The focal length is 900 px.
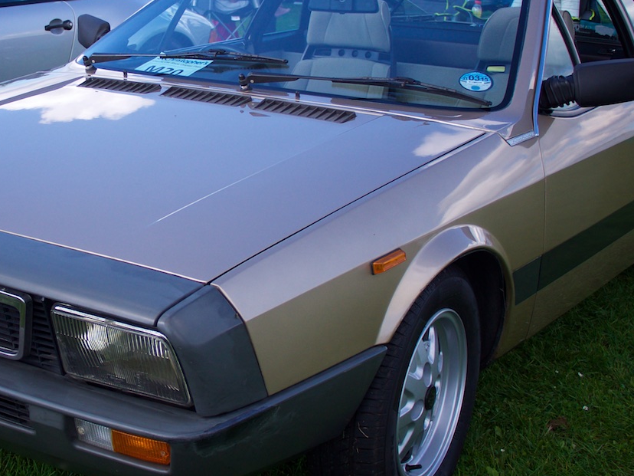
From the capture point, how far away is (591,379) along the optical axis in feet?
10.7

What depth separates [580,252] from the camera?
2988mm

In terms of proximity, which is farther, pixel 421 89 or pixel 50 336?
pixel 421 89

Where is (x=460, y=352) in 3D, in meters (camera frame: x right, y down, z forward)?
(0.38, 0.31, 2.51)

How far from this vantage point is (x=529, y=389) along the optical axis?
3177 mm

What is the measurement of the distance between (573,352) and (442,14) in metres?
1.37

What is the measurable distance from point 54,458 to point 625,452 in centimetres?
178

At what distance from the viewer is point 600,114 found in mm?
3057

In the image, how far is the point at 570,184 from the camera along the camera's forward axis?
283 centimetres

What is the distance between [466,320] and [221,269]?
891 millimetres

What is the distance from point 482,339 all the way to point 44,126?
55.1 inches

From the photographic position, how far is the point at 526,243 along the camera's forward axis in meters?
2.63

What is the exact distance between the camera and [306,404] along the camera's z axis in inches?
74.9

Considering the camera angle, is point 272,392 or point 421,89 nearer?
point 272,392

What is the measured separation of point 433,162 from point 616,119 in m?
1.07

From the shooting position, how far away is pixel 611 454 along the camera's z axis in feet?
9.34

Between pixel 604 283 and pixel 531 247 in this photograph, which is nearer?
pixel 531 247

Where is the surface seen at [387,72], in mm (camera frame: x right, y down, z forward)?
(215, -514, 2798)

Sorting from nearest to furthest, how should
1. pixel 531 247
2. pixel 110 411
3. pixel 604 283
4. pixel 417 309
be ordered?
1. pixel 110 411
2. pixel 417 309
3. pixel 531 247
4. pixel 604 283

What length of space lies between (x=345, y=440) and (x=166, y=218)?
2.20 ft

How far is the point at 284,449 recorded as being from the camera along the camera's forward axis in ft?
6.23

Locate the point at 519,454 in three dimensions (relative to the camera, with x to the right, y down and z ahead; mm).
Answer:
(591, 637, 2792)

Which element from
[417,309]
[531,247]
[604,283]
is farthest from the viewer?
[604,283]
